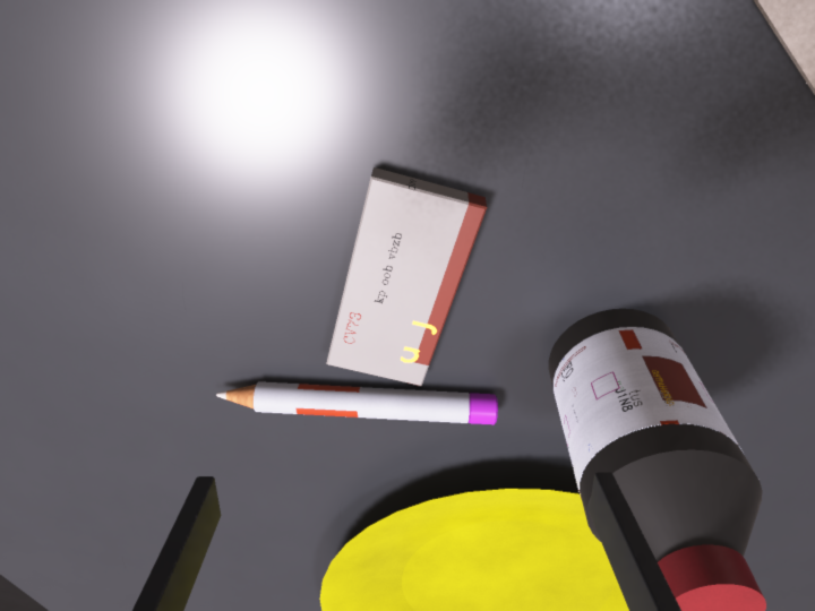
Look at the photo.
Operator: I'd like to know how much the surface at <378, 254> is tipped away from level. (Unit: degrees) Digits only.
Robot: 0
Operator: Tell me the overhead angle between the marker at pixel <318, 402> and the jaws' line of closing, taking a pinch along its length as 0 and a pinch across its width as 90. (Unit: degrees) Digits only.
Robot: 2
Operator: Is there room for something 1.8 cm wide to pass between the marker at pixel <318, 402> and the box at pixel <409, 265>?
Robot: No
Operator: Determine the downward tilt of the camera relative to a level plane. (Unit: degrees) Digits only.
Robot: 57
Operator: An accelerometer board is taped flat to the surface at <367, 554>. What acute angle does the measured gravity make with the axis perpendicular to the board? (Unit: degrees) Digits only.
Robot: 23
